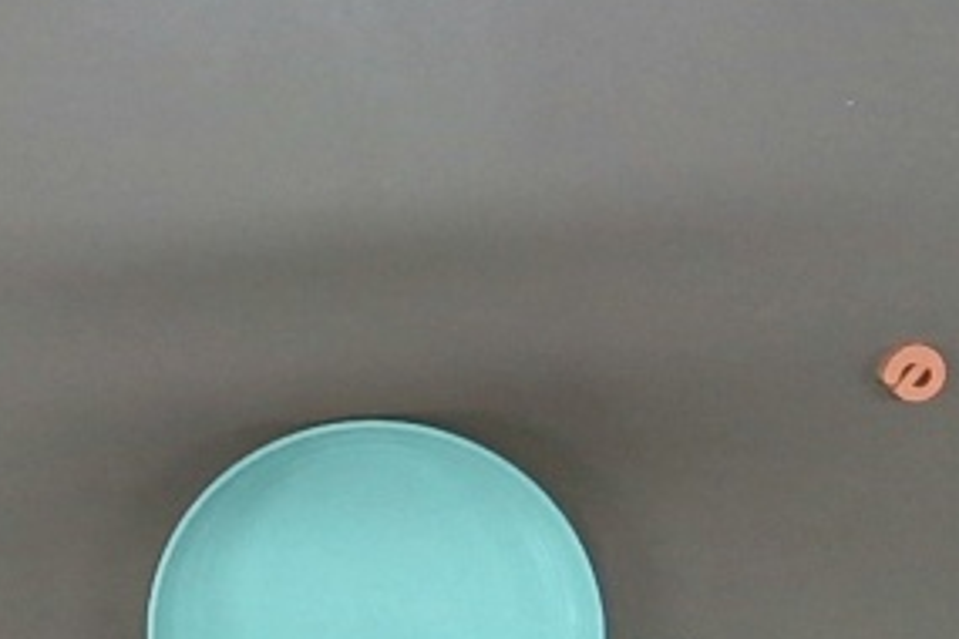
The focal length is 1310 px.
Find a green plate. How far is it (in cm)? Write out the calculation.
Pixel: (378, 637)
Edges: (149, 637), (604, 637)
Size in the image = 604 − 149 = 455 px
True size ≈ 19.7 cm
Depth = focal length × true size ÷ size in the image = 1310 × 19.7 ÷ 455 = 56.7 cm
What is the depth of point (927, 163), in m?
0.558
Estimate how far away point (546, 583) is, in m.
0.570
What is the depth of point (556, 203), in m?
0.564
